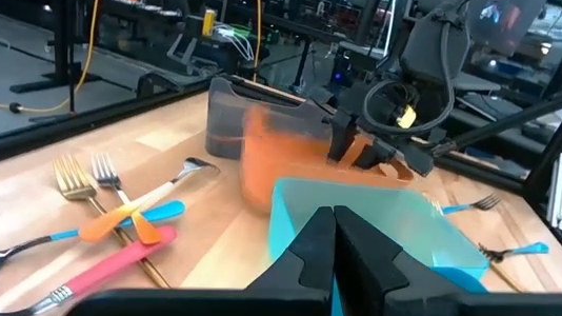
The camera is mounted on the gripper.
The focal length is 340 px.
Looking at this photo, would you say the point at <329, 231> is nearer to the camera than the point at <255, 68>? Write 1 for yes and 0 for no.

1

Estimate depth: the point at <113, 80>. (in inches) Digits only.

125.9

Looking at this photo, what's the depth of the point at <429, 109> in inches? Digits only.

14.3

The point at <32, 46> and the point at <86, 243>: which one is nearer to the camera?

point at <86, 243>

